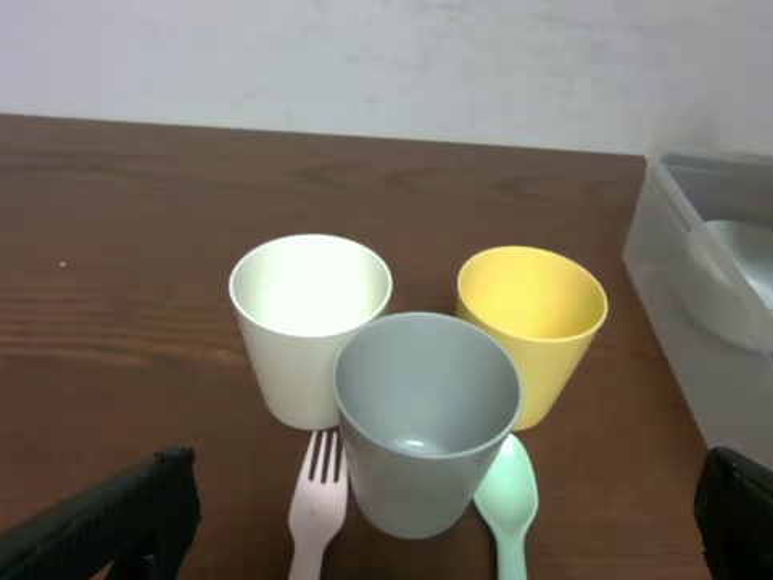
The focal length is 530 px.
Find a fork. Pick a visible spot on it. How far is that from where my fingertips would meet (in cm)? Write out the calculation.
Where the fingertips would meet: pixel (436, 476), depth ≈ 9.5 cm
Fork: pixel (319, 497), depth ≈ 25.0 cm
Forward = object depth - fingertip depth = 25.0 - 9.5 = 15.5 cm
Right of the fingertips ≈ -5.7 cm
Down from the fingertips ≈ 6.5 cm
Straight-line distance = sqrt(forward^2 + right^2 + down^2) = sqrt(15.5^2 + (-5.7)^2 + 6.5^2) = 17.7 cm
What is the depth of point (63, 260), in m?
0.367
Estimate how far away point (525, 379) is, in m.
0.261
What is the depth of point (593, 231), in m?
0.489
